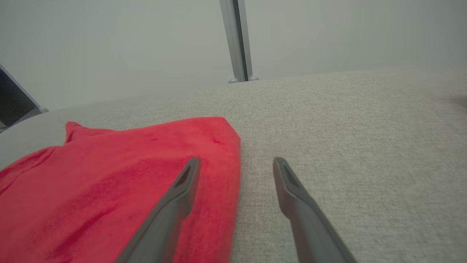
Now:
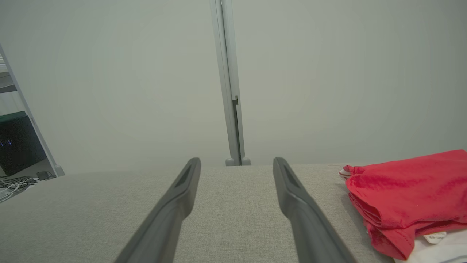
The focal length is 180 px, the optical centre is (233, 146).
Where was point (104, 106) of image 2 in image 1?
[62, 22]
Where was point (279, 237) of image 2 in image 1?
[325, 182]
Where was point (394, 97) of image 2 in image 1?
out of view
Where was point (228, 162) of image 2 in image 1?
[232, 81]
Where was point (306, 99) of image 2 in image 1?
out of view
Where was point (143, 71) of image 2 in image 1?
out of view
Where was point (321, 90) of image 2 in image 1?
out of view
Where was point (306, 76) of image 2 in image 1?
out of view
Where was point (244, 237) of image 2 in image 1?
[263, 183]
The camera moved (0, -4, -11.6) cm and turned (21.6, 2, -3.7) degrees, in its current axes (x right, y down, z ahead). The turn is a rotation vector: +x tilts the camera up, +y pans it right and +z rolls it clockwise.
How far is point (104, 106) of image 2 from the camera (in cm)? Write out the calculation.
Match in image 1: (62, 22)
Lens distortion: too large to triangulate
Depth by eye ≈ 75.8 cm
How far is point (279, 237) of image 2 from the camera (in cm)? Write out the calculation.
Match in image 1: (325, 182)
Lens distortion: small
Corrected for the turn = (325, 182) rotated by (-21.6, -2, 3.7) degrees = (327, 268)
Disparity in x = 327 − 279 = 48 px
Pixels from centre = 327 − 233 = 94 px
Depth = (focal length × move right − pixels from centre × move ahead) / disparity = (180 × 0 − 94 × (-11.6)) / 48 = (0 − (-1090.4)) / 48 = 1090.4 / 48 = 22.7 cm
